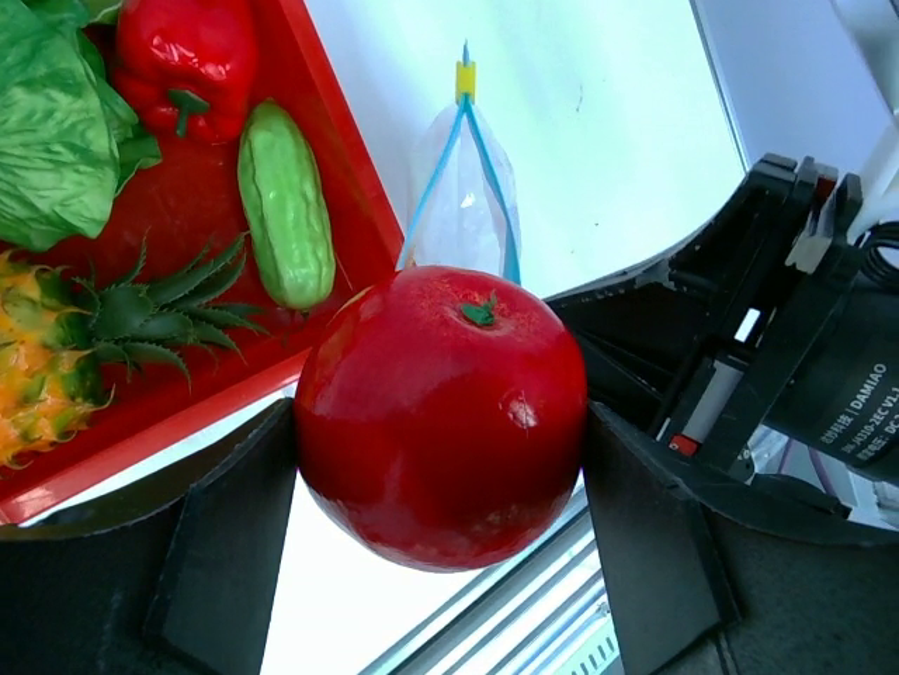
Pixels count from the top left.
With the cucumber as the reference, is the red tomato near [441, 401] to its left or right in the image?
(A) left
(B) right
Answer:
(B) right
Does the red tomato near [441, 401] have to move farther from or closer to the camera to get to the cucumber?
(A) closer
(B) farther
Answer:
(B) farther
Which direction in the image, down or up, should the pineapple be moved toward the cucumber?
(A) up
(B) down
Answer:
(A) up
